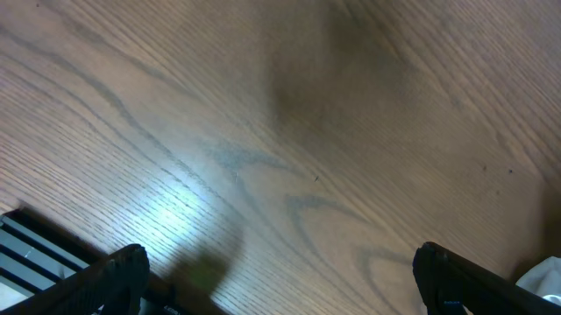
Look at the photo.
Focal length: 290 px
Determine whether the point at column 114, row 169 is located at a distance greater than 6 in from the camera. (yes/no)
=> Yes
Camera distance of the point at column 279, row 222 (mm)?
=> 338 mm
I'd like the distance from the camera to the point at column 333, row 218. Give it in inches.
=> 14 in
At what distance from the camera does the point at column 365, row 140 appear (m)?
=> 0.34 m
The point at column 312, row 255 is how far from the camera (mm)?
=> 346 mm
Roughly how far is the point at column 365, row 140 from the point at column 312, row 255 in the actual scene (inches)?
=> 6 in
